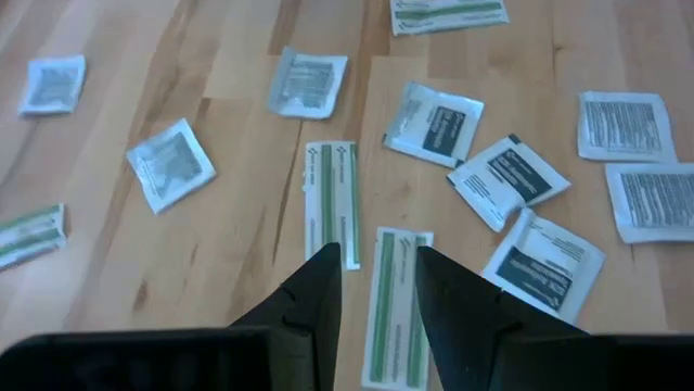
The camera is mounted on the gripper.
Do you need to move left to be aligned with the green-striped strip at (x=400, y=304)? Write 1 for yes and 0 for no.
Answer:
0
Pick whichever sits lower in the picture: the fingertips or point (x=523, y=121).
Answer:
the fingertips
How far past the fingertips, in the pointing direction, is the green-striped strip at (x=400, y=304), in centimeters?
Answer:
7 cm
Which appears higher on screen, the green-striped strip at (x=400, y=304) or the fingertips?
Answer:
the fingertips
